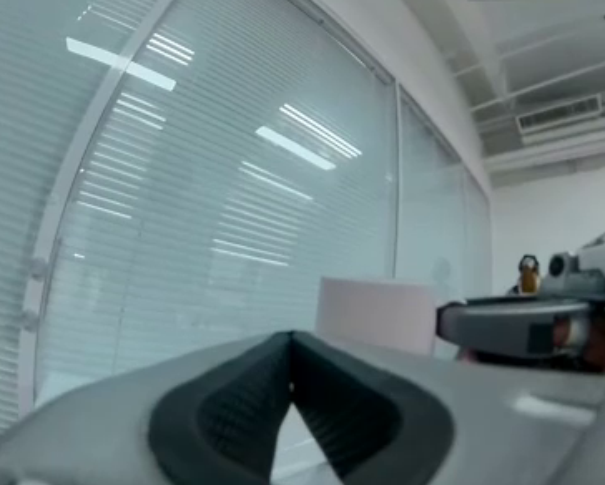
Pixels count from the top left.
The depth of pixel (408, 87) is 146.4 cm.
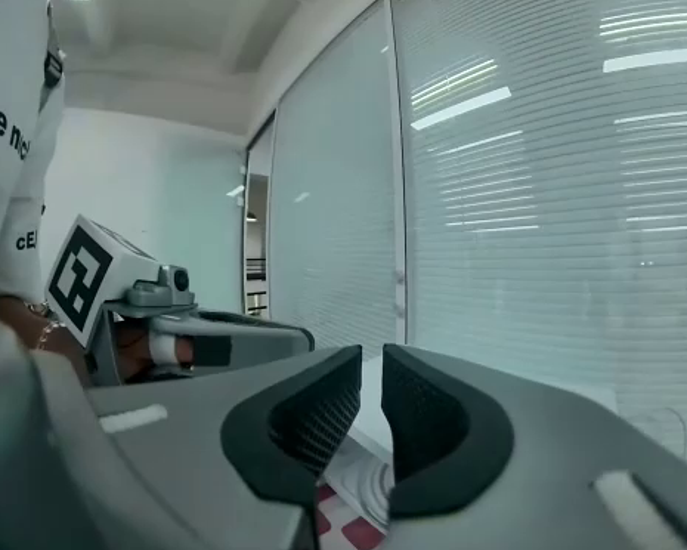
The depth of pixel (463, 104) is 47.7 cm.
